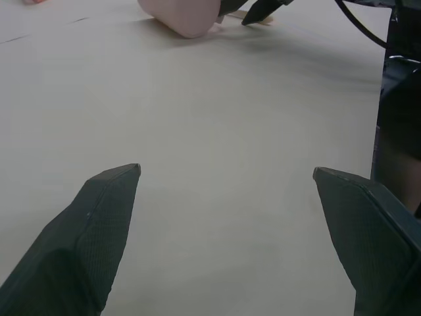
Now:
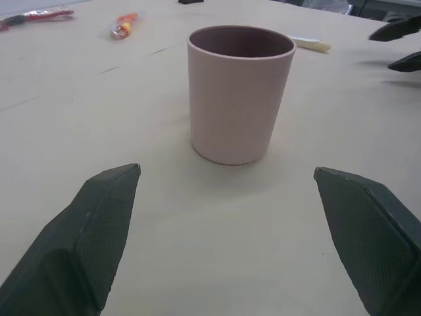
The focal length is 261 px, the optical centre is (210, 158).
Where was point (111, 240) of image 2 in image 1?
on the gripper
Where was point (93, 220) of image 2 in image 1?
on the gripper
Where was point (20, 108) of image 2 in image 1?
out of view
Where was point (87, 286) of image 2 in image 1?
on the gripper
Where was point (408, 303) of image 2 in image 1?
on the gripper
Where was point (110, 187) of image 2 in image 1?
on the gripper
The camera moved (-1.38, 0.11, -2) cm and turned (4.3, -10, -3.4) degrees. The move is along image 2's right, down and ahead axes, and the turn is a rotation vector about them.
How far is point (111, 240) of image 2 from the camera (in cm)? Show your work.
Match in image 1: it moves with the camera, so can't triangulate
Estimated depth ≈ 7.3 cm
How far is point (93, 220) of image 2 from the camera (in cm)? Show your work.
Match in image 1: it moves with the camera, so can't triangulate
Estimated depth ≈ 6.4 cm
